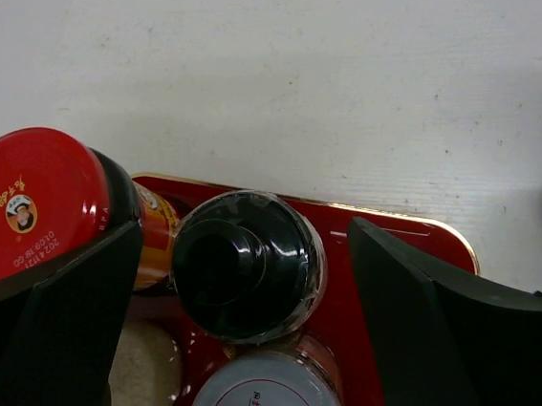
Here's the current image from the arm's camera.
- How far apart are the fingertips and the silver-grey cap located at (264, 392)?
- My estimate: 0.06 metres.
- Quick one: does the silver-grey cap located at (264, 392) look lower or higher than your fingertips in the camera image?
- In the camera image, the silver-grey cap located at (264, 392) appears lower than the fingertips.
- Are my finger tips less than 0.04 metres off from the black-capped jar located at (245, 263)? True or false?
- True.
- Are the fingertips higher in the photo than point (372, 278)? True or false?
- True.
